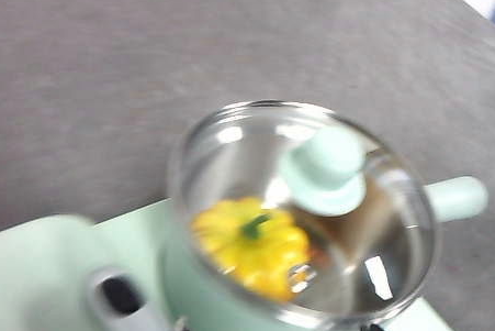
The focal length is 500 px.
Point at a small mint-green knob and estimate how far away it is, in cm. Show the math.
Pixel: (322, 172)
Endpoints: (310, 138), (347, 212)
Size in pixels = sqrt((347 - 310)**2 + (212 - 138)**2) = 83 px
Physical size ~ 4.3 cm
Distance = focal length * physical size / size in pixels = 500 * 4.3 / 83 = 25.9 cm
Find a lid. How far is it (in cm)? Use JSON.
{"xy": [332, 250], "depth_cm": 37.2}
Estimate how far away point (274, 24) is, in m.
0.65
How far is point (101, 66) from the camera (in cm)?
51.1
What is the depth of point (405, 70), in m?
0.67
